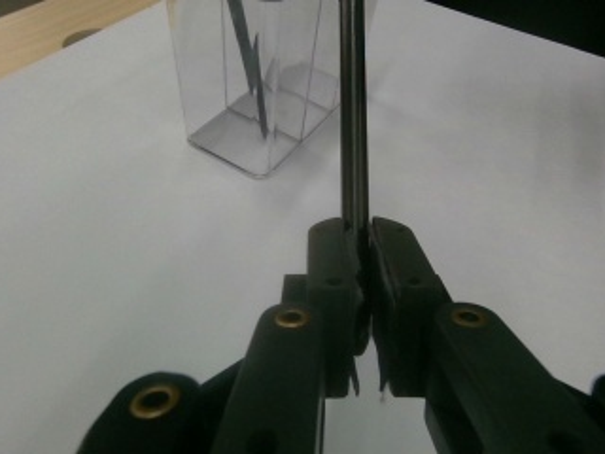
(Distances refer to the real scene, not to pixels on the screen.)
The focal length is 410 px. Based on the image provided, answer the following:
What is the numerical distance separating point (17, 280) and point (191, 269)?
0.243 feet

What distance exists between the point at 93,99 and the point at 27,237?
110 mm

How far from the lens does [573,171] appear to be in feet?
0.917

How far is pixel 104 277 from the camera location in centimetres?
19.0

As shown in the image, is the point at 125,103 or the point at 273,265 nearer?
the point at 273,265

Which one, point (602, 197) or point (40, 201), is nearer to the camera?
point (40, 201)

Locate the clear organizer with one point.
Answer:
(248, 93)

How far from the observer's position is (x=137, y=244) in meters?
0.203

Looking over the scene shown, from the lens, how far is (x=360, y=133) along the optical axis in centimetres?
9.6

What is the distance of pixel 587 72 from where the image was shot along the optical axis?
0.371 m

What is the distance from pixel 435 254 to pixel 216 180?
0.422 feet

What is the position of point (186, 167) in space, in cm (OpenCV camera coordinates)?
(-6.7, -3.4, 23.9)

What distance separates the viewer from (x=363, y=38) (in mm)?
102

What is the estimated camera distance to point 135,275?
0.192 m

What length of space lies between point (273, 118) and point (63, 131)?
13.0 cm

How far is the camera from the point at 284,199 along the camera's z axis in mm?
232

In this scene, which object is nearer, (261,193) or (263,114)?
(263,114)

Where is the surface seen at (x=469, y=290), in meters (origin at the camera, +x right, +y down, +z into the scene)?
(0.086, 0.033, 0.208)
